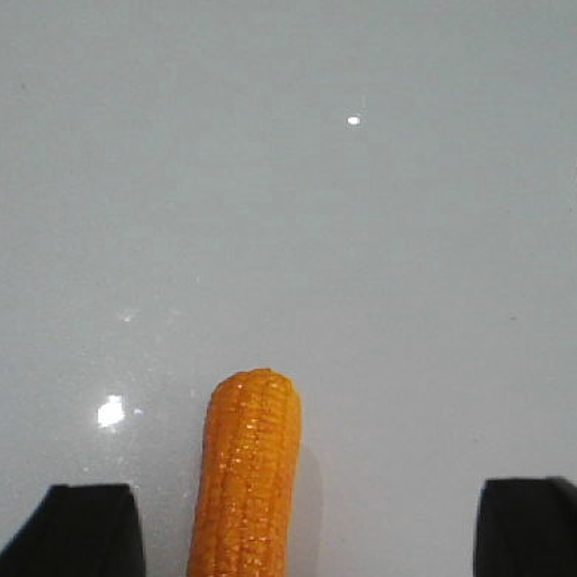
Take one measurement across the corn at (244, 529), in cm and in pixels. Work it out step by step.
Physical size ≈ 3.8 cm
Opposite edges: (196, 524), (286, 535)
Apparent size = √((286 − 196)² + (535 − 524)²) = 91 px
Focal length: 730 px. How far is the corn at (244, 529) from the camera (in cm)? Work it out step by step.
Distance from the camera = focal length × physical size ÷ apparent size = 730 × 3.8 ÷ 91 = 30.5 cm
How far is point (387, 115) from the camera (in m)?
0.52
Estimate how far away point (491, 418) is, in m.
0.38
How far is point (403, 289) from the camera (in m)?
0.42
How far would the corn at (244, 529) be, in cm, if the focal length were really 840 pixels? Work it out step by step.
Distance from the camera = focal length × physical size ÷ apparent size = 840 × 3.8 ÷ 91 = 35.1 cm
